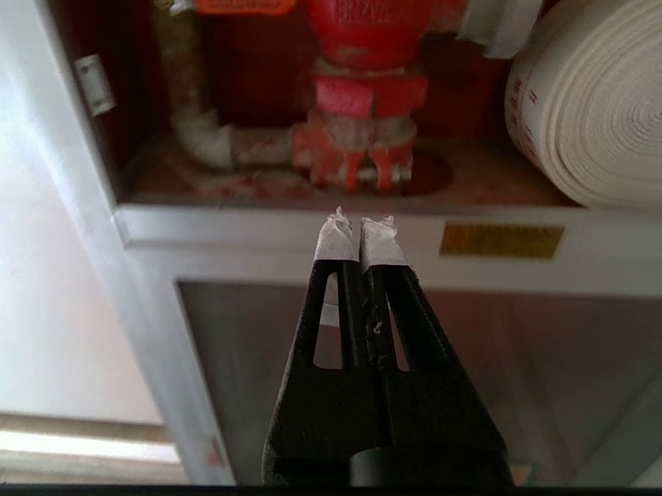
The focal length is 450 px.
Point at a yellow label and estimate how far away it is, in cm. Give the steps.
Location: (500, 240)
Endpoints: (441, 239), (559, 242)
Span in the image = √((559 − 441)² + (242 − 239)²) = 118 px
Actual span ≈ 9.3 cm
Depth = focal length × actual span ÷ span in the image = 450 × 9.3 ÷ 118 = 35.5 cm
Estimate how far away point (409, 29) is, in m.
0.310
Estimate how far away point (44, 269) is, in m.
0.737
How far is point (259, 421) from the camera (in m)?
0.578
